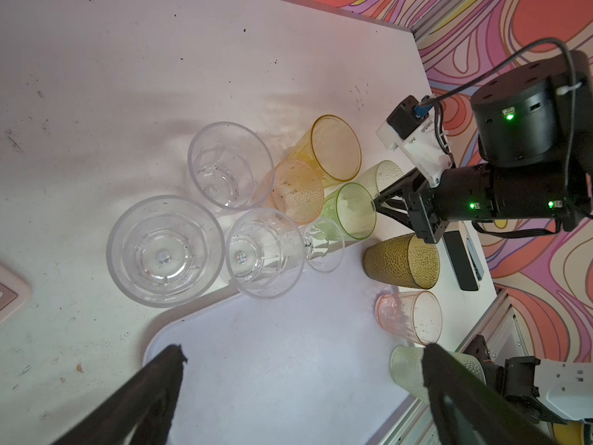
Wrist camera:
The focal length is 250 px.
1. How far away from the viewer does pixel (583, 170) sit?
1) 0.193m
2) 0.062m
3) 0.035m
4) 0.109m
1)
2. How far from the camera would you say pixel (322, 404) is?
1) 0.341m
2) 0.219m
1)
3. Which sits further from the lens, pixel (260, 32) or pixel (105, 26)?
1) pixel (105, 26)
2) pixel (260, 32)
2)
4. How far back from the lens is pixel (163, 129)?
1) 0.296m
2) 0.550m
1)
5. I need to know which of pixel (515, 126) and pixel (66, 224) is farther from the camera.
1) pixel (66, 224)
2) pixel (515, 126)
1)
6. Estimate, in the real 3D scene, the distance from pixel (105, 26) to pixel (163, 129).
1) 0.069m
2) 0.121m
2)
